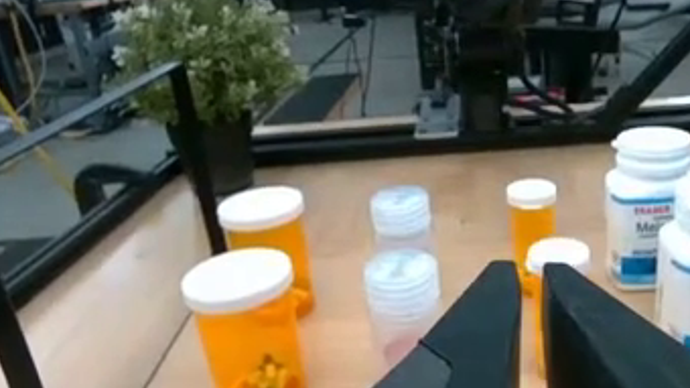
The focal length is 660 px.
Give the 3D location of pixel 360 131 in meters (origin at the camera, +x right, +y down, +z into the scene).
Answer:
(0.022, -0.078, 0.827)

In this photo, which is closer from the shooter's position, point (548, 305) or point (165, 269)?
point (548, 305)

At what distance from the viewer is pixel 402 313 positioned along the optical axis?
278 mm

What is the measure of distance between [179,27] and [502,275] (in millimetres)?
585

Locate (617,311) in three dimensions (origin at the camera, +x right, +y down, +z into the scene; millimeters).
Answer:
(35, 15, 79)

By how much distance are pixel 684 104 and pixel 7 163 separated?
754 millimetres

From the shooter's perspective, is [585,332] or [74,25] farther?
[74,25]

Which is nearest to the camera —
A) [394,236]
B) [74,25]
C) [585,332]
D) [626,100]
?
[585,332]

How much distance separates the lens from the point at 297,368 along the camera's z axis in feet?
1.009

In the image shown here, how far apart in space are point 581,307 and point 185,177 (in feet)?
2.449

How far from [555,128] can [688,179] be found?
472 millimetres

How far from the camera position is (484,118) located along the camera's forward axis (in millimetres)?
743

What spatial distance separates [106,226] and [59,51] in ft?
16.069

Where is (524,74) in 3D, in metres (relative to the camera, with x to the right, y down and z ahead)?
(0.207, -0.138, 0.734)

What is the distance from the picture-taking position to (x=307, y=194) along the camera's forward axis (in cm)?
69.9

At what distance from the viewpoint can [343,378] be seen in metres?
0.320

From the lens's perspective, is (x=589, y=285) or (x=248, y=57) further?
(x=248, y=57)

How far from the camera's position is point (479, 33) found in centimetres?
70.0

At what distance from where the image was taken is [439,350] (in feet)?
0.241

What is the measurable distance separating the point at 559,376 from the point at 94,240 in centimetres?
62.3

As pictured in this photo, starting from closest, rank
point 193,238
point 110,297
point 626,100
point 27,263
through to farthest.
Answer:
1. point 110,297
2. point 27,263
3. point 193,238
4. point 626,100

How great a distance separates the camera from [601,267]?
0.378 m

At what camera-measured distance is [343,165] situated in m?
0.769
